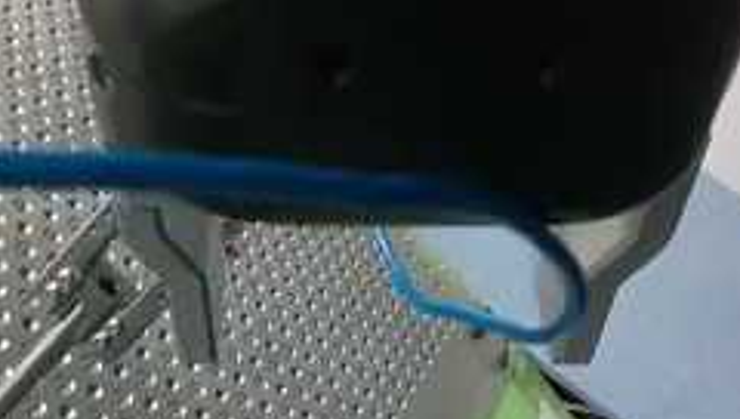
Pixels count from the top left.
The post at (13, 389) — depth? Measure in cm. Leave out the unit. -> 27.7
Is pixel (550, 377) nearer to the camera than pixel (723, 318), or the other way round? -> pixel (550, 377)
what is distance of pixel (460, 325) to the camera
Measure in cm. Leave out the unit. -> 67.8
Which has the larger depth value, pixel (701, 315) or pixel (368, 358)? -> pixel (701, 315)
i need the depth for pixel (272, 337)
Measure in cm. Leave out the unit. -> 50.7
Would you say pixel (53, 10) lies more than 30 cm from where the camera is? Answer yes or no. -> yes
